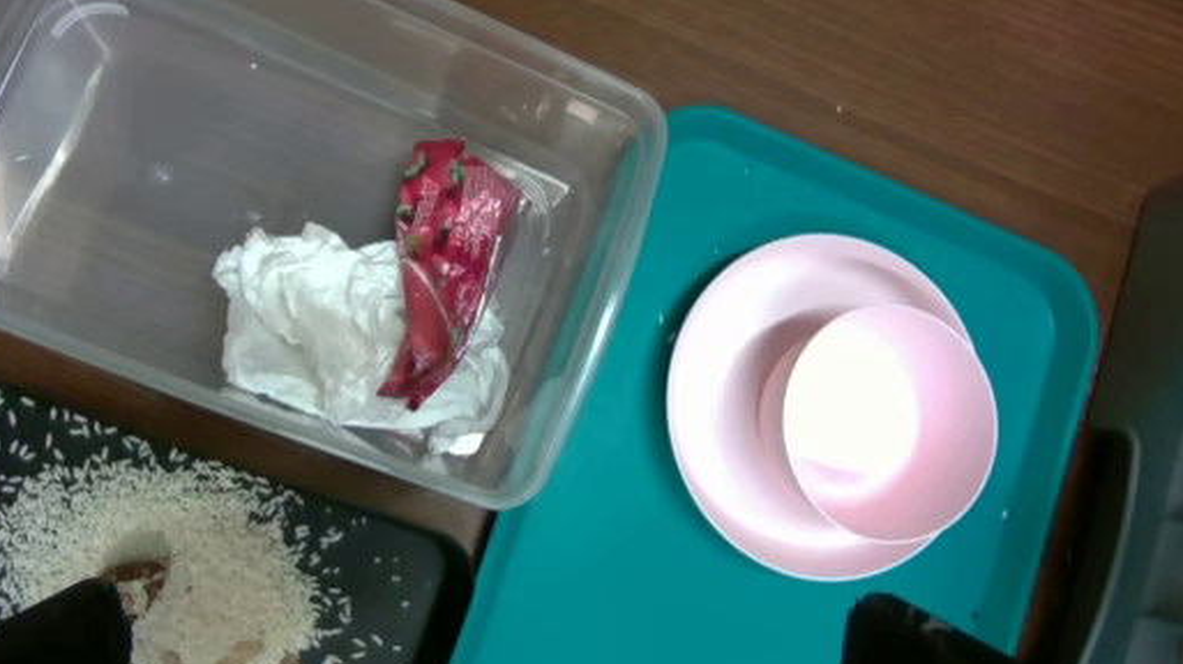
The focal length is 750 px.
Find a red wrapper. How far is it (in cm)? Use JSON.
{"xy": [457, 197], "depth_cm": 35.9}
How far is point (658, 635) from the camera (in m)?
0.401
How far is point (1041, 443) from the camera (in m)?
0.434
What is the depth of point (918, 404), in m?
0.415
